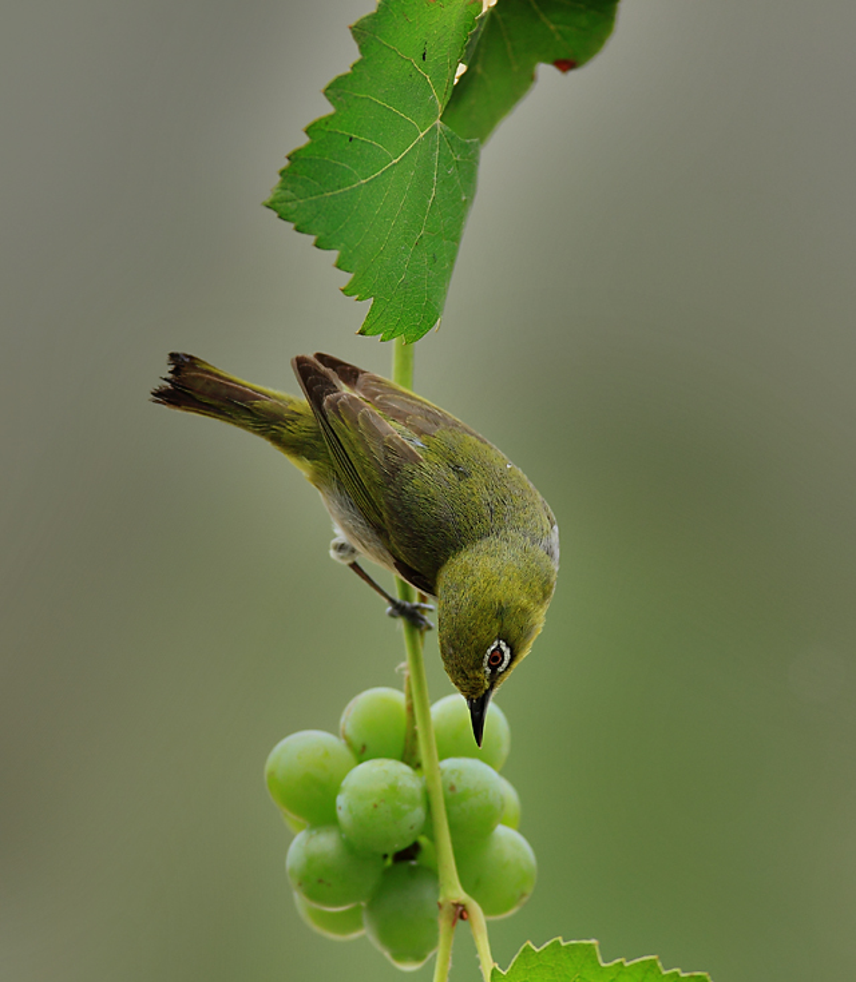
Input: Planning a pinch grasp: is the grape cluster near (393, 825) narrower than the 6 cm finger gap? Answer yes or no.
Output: yes
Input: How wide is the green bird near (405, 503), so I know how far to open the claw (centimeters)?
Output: about 3.5 cm
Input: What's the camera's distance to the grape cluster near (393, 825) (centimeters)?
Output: about 19.3 cm
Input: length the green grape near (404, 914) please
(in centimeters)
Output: about 1.7 cm
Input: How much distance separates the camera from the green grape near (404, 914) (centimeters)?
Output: about 19.9 cm
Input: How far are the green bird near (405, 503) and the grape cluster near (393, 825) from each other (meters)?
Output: about 0.068 m
